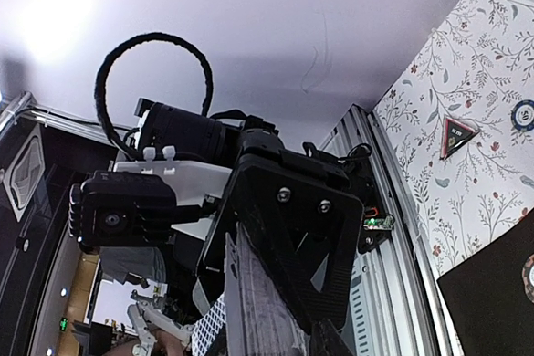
Distance from the jaw tips to the blue-and-white chip near [525, 116] along the approach axis? [cm] No need to be exact.
=> About 21 centimetres.
how far is the blue-and-white chip near [525, 116] off the gripper centerline, left or right? [cm] No need to be exact.
=> Roughly 29 centimetres to the right for the blue-and-white chip near [525, 116].
Relative to the claw's center line in the wrist camera, how far up or down is the blue-and-white chip near [525, 116]? [cm] No need to be exact.
=> Go 3 centimetres up.
